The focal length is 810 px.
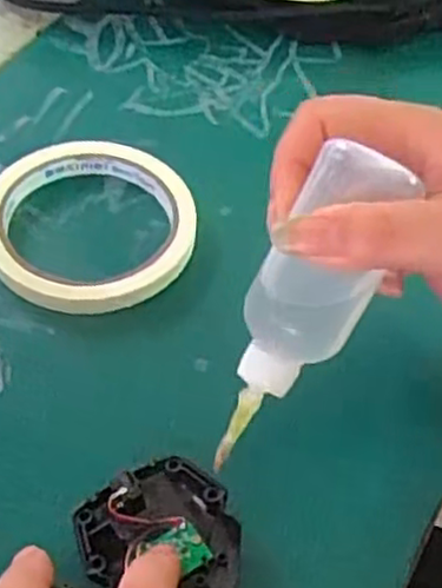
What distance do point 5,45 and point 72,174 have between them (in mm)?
114

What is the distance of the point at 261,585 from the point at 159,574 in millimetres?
50

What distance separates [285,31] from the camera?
1.551 feet

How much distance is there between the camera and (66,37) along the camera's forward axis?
1.528 ft

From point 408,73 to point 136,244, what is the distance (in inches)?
8.17

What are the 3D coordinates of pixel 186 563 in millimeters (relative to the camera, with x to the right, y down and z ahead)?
(-12, 96, 277)

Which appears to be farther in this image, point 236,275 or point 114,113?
point 114,113

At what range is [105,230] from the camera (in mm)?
383

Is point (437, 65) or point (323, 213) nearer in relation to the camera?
point (323, 213)

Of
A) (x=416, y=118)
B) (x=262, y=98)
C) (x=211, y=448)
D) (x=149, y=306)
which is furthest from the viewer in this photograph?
(x=262, y=98)

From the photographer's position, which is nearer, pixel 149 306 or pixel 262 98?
pixel 149 306

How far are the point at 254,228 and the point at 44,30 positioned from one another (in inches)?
7.01

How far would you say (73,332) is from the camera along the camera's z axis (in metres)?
0.344

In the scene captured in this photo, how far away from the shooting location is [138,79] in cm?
44.8

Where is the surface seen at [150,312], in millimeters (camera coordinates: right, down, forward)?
(-31, 9, 355)

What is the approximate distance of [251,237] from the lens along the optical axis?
1.282 ft

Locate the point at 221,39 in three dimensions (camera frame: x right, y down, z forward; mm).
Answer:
(0, -139, 468)

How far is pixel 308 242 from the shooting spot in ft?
0.838

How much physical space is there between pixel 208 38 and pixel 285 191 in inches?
8.45

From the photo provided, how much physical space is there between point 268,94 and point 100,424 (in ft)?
0.701

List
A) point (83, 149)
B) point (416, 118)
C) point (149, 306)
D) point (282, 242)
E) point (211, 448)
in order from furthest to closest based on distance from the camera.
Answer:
point (83, 149) → point (149, 306) → point (211, 448) → point (416, 118) → point (282, 242)

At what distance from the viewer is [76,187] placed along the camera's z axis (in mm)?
398

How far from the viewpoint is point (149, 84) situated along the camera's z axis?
1.461 ft
